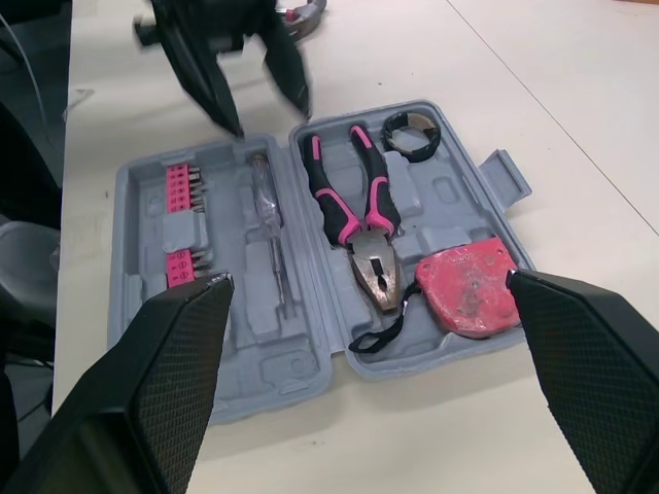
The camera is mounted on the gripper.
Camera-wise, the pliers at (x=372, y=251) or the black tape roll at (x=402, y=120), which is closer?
The pliers.

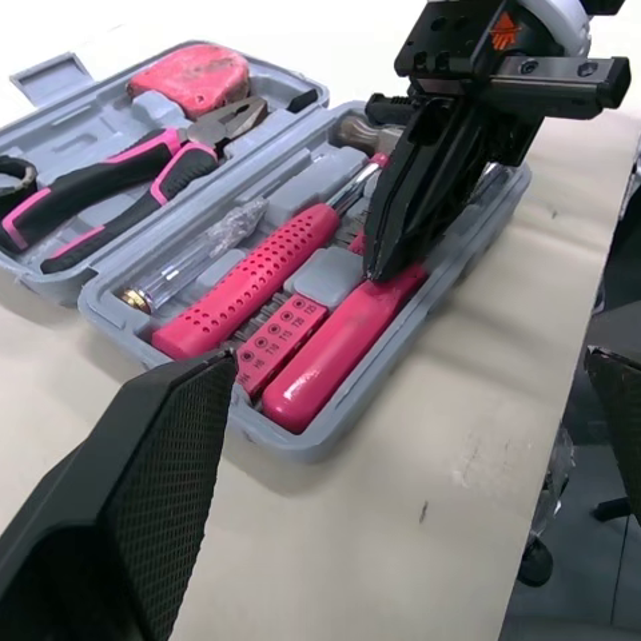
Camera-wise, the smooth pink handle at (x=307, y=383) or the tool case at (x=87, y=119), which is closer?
The smooth pink handle.

